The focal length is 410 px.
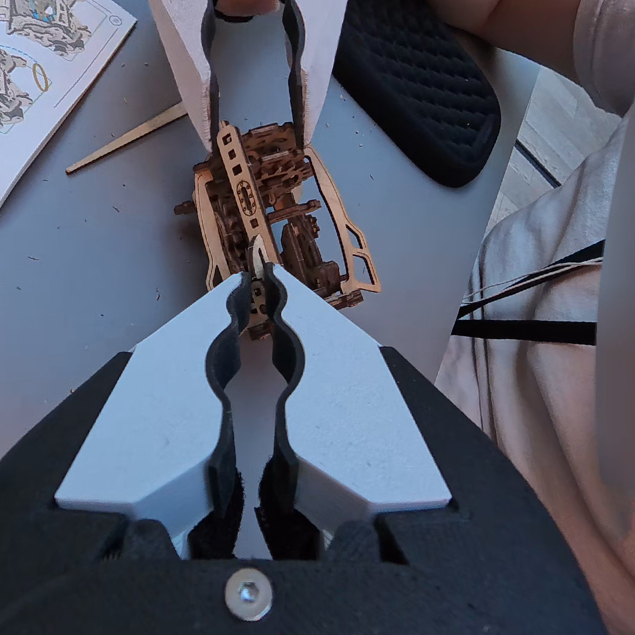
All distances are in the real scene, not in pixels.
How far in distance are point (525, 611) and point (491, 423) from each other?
0.27m

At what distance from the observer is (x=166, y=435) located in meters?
0.07

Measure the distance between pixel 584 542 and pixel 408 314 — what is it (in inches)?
6.15

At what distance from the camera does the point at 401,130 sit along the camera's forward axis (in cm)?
30.9

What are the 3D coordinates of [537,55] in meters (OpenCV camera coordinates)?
(0.183, -0.223, 0.373)

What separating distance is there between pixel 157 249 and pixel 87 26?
0.414ft

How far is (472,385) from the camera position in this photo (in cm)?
32.4

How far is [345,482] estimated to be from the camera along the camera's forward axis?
0.07 meters

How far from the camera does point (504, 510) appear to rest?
0.07 meters

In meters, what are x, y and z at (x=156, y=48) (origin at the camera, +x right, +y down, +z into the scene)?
(-0.093, -0.154, 0.221)

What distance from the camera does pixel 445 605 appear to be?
5.2 centimetres

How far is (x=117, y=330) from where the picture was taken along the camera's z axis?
181 mm

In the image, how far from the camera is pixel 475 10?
1.181 ft

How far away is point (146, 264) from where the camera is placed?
195mm

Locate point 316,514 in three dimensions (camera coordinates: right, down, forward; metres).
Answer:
(-0.001, 0.034, 0.073)
